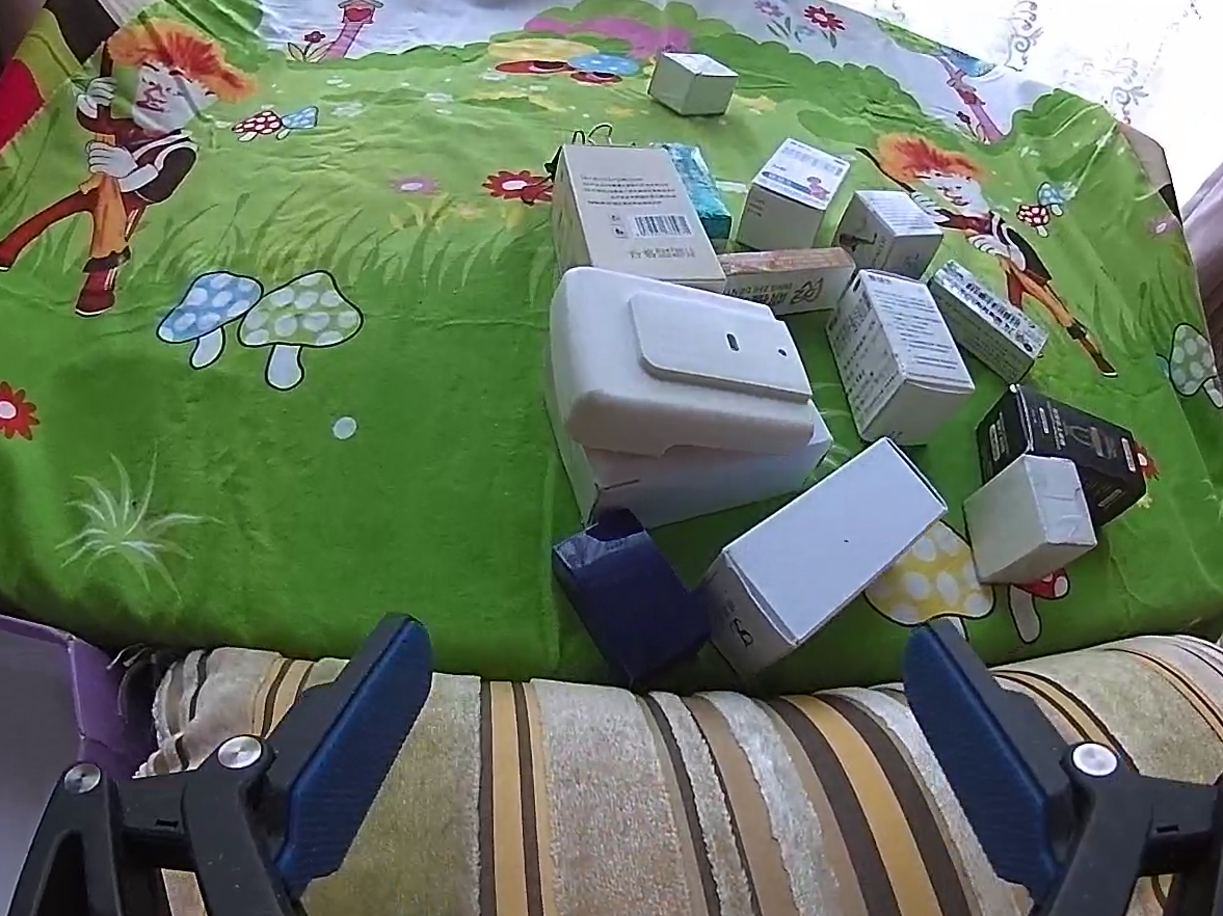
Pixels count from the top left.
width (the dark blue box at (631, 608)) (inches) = 1.3
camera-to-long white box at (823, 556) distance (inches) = 7.4
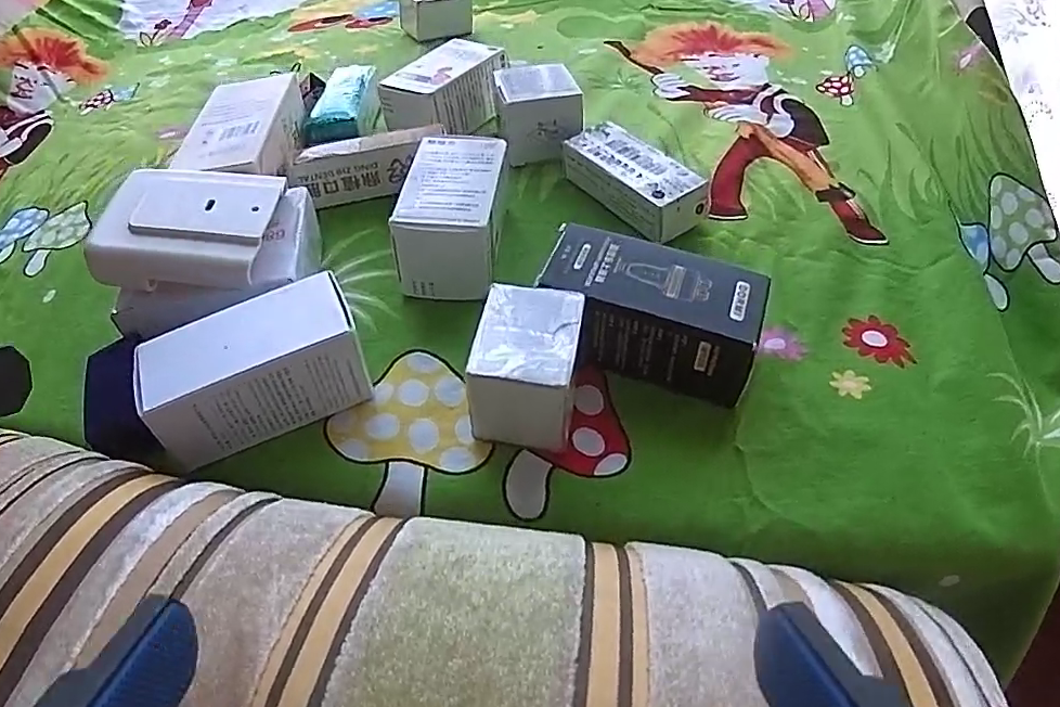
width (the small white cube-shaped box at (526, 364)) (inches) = 1.3
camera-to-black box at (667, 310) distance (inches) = 8.9
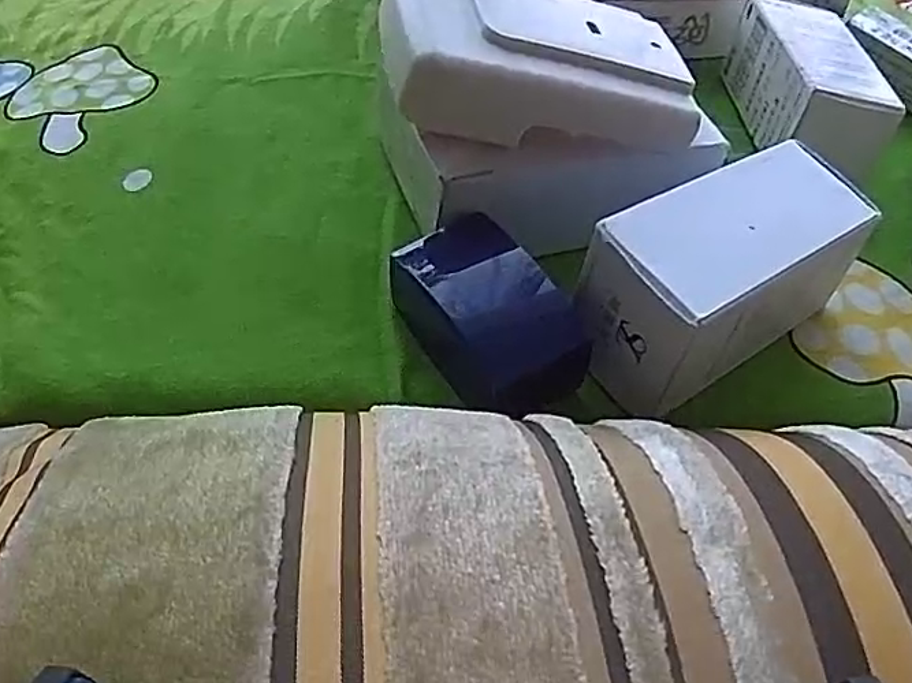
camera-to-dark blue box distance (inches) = 7.7
